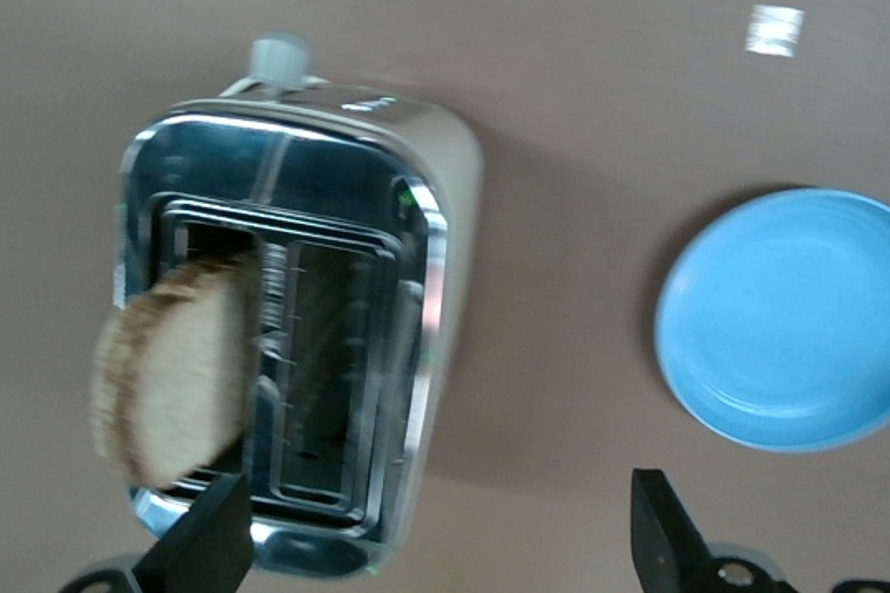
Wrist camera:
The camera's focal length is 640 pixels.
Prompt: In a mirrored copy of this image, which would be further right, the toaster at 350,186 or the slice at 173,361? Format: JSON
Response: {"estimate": "the slice"}

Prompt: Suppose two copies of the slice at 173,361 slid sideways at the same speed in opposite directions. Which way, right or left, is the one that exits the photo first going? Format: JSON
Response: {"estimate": "left"}

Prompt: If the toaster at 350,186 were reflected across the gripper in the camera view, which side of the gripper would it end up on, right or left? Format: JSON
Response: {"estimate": "right"}

